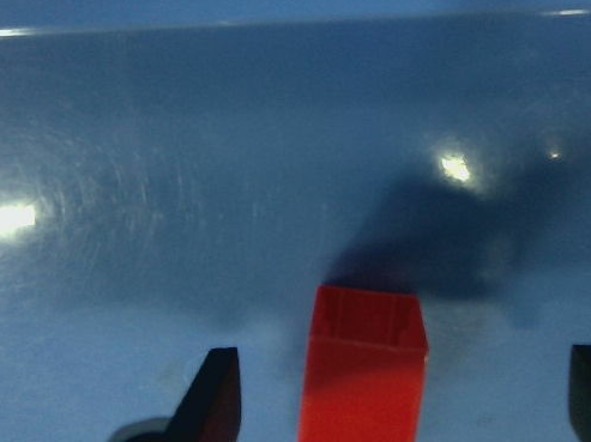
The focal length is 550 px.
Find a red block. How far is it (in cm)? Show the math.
Pixel: (368, 349)
Edge pixels: (307, 363), (424, 375)
Apparent span = √((424 − 307)² + (375 − 363)²) = 118 px
Physical span ≈ 3.1 cm
Depth = focal length × physical span / apparent span = 550 × 3.1 / 118 = 14.4 cm
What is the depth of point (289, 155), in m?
0.164
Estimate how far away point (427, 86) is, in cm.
16.0
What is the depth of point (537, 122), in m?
0.163
